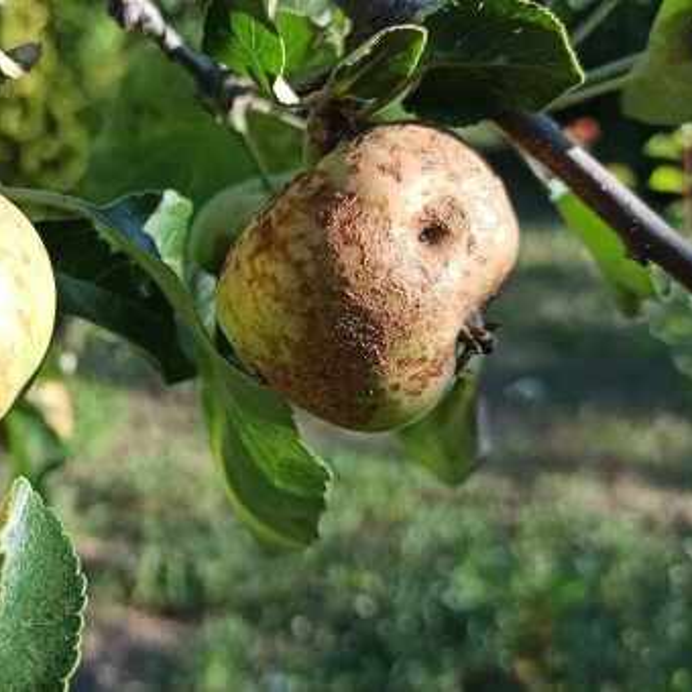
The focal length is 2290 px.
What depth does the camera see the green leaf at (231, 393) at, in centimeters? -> 46
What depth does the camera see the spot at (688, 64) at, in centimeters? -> 44
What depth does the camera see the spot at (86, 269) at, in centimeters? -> 47
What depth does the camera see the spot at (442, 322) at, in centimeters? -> 42
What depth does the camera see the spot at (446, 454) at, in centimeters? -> 53
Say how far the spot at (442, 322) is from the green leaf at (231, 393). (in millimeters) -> 57
